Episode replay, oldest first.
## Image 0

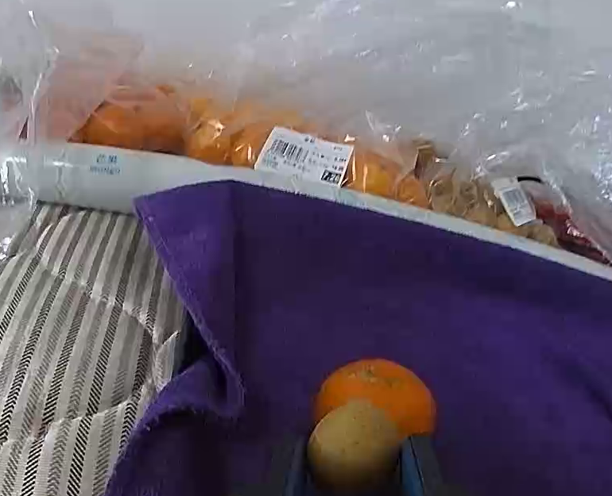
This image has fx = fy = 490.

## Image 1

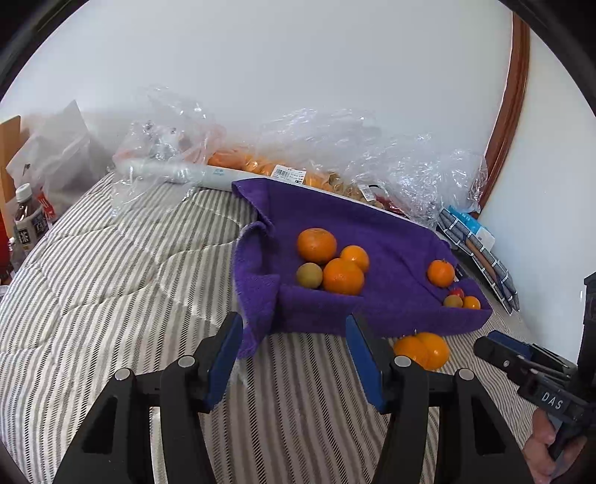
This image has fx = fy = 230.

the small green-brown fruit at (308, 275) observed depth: 20 cm
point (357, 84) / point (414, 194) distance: 27 cm
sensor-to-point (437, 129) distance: 45 cm
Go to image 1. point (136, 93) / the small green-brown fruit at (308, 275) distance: 51 cm
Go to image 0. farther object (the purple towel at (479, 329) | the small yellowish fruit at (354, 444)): The purple towel
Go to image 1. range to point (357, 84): 37 cm
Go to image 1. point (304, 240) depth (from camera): 23 cm
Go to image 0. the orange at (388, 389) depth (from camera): 15 cm
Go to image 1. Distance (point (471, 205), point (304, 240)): 37 cm
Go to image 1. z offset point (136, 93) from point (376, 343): 21 cm
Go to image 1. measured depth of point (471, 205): 35 cm
